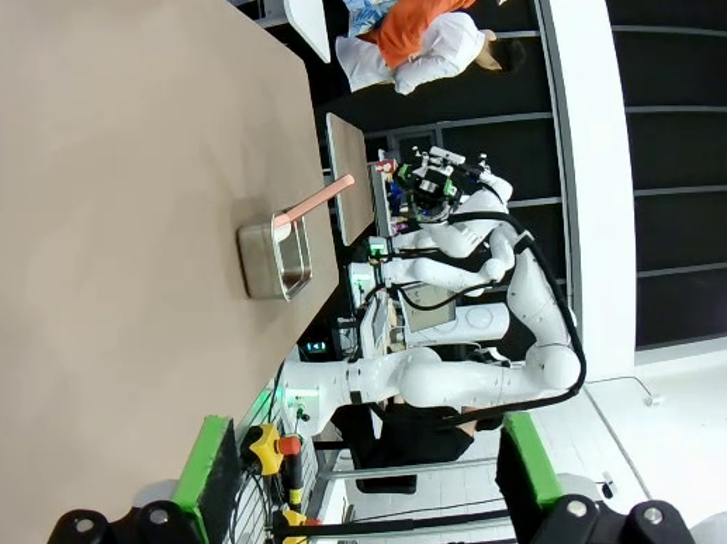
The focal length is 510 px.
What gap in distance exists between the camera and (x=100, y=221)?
1.256 feet

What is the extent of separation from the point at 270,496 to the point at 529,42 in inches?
183.79

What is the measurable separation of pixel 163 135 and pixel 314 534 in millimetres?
741

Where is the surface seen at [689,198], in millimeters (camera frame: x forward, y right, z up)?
(4427, 3307, 765)

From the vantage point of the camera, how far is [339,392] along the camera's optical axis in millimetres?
1196

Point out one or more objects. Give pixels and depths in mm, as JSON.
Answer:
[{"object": "pan", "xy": [277, 260], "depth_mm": 673}]

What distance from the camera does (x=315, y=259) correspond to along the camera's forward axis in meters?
1.14

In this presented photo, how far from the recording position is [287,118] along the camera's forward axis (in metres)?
1.02

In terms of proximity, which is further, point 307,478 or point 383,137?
point 383,137

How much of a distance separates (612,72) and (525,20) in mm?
957

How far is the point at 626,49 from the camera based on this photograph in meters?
4.13

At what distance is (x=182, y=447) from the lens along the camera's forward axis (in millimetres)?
462

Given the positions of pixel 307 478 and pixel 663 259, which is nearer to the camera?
pixel 307 478

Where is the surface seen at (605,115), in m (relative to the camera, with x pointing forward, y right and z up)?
(4.280, 2.262, 1.475)

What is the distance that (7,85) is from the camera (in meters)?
0.28

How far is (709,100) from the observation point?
13.658ft

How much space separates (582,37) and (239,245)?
4.63m

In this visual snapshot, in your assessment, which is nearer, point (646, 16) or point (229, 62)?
point (229, 62)
